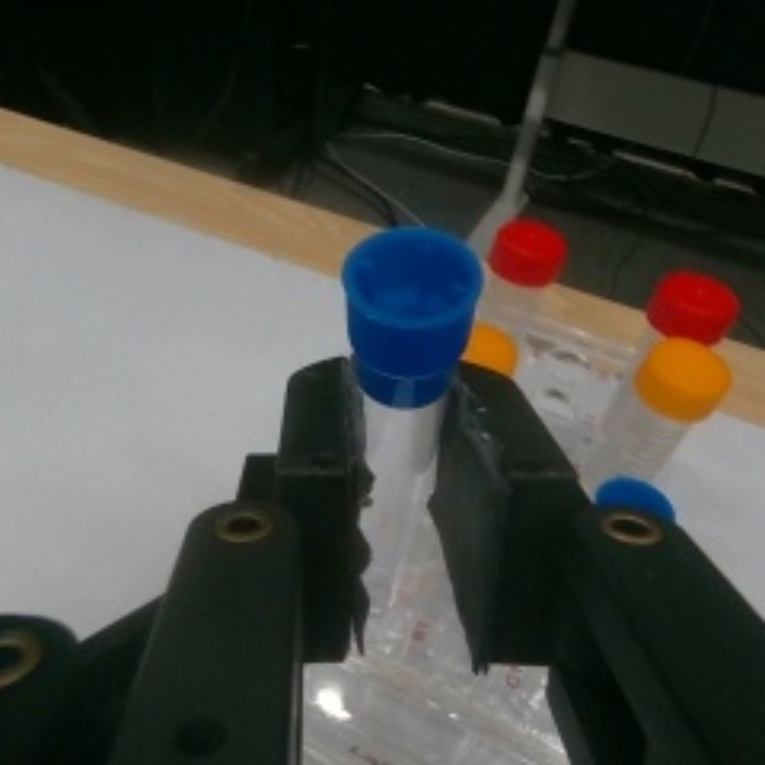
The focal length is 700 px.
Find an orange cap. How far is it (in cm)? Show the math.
Pixel: (683, 380)
Opposite edges: (660, 414), (704, 347)
Size in pixels = √((704 - 660)² + (414 - 347)²) = 80 px
Real size ≈ 2.1 cm
Depth = focal length · real size / size in pixels = 700 · 2.1 / 80 = 18.4 cm
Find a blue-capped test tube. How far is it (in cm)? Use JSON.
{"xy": [409, 272], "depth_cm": 7.1}
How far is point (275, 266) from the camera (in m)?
0.402
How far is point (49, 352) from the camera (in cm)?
33.3
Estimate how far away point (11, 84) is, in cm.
145.1
